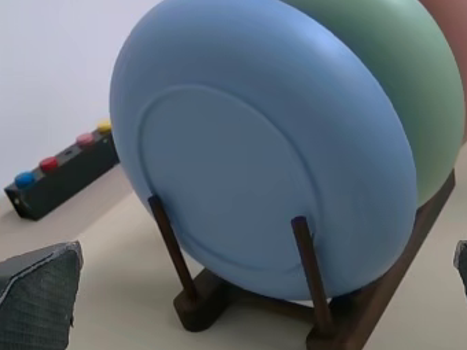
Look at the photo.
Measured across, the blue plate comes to 0.173 meters.
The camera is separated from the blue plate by 0.246 meters.
